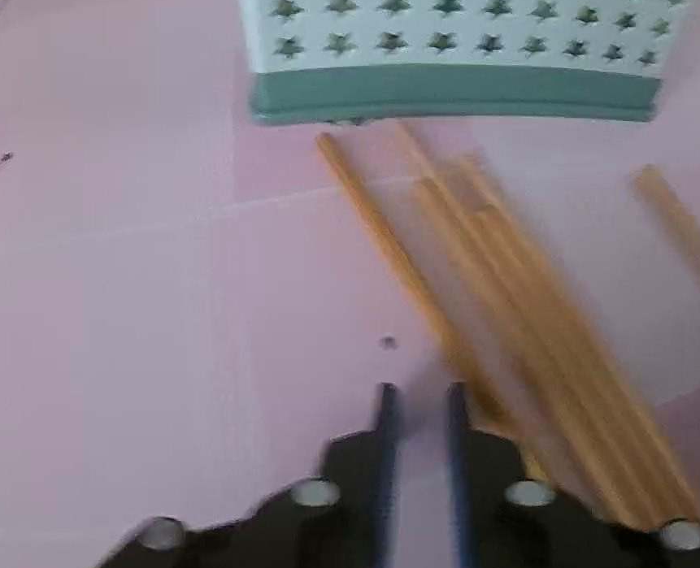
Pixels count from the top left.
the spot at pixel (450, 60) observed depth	17.3 centimeters
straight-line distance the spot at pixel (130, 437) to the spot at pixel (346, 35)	14.8 centimeters
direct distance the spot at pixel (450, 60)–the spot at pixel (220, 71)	10.6 centimeters
